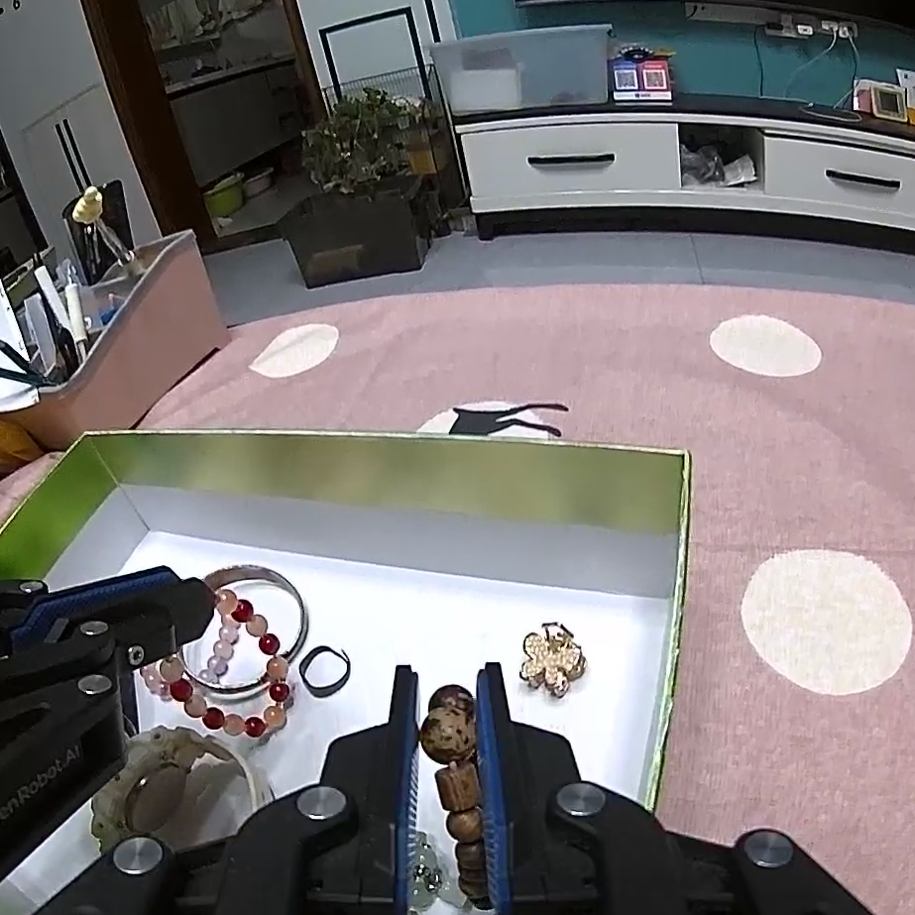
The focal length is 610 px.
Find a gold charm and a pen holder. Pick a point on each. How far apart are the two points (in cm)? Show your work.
Gold charm: at (556, 660), depth ≈ 20.0 cm
Pen holder: at (165, 329), depth ≈ 41.4 cm
Difference in the image plane ≈ 32.1 cm
Depth difference = 41.4 - 20.0 = 21.4 cm
Total distance = sqrt(difference in the image plane^2 + depth difference^2) = sqrt(32.1^2 + 21.4^2) = 38.6 cm
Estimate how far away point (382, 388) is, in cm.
37.0
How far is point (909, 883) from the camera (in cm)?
12.7
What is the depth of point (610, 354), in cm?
35.0
